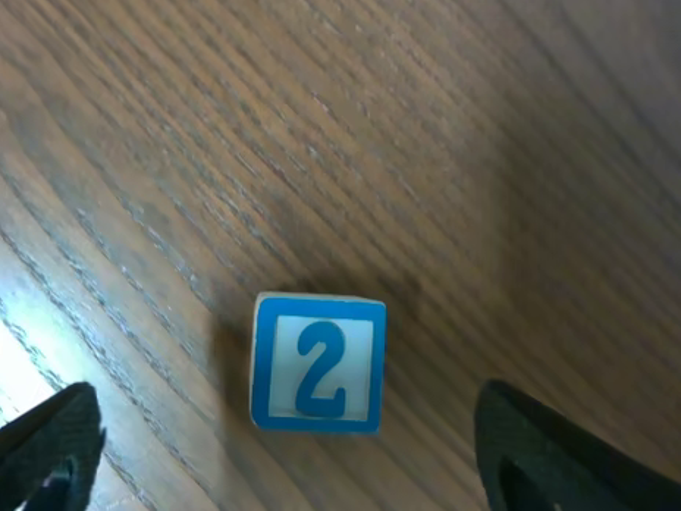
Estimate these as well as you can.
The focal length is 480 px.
Please report the left/right offset of the cube @ <319, 332> from the gripper.
Answer: right by 0.9 centimetres
What's the remaining forward stroke to the cube @ <319, 332>?
Answer: 1.7 centimetres
Vertically, in the gripper's view, how far is the cube @ <319, 332> from the jaws' center line?
Answer: up by 0.9 centimetres
